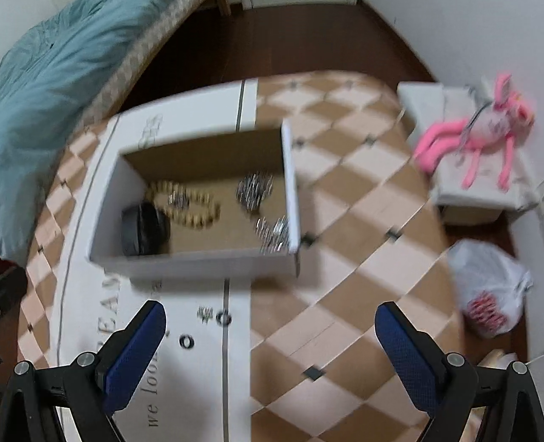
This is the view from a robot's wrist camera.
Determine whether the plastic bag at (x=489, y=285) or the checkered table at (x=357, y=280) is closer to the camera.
checkered table

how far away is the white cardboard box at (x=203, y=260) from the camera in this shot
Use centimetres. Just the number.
18.0

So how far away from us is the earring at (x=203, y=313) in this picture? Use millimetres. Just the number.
224

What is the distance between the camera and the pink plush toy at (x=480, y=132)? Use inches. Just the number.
20.1

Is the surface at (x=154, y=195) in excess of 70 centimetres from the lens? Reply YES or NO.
NO

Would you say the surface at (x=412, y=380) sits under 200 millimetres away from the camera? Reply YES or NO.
YES

